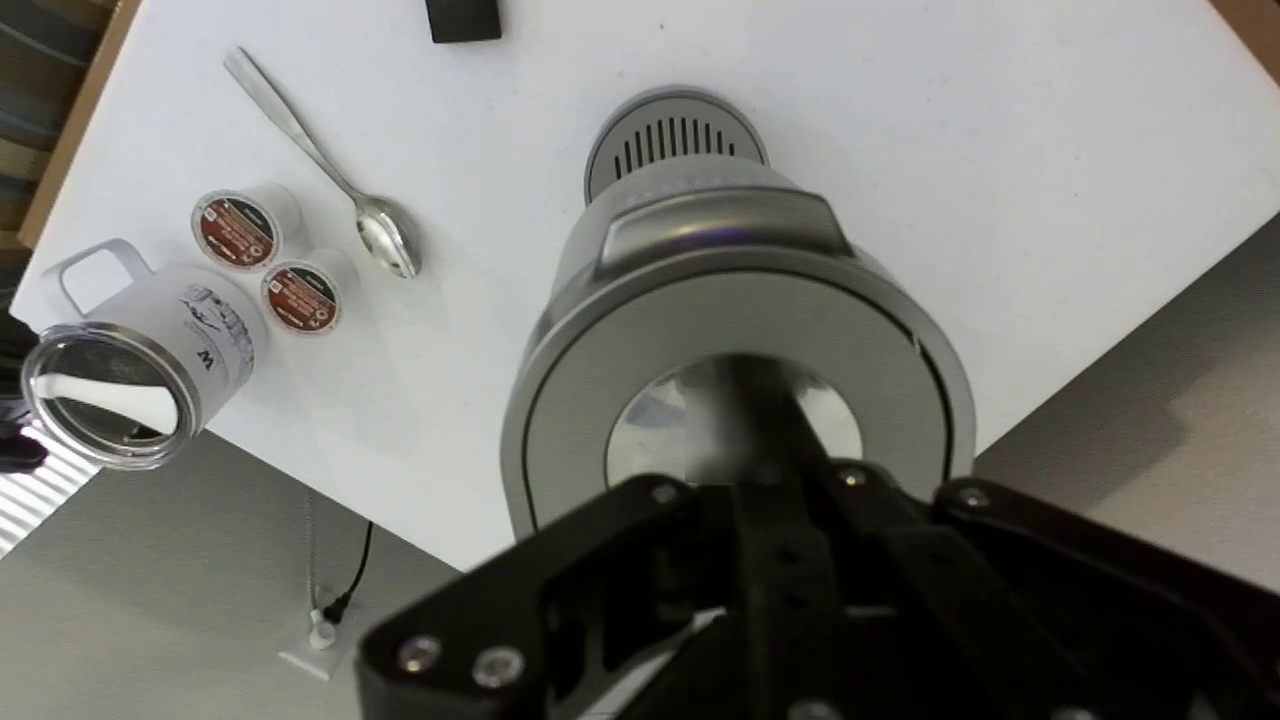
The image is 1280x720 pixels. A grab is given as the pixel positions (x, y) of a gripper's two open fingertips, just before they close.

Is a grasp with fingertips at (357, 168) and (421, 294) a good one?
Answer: Yes

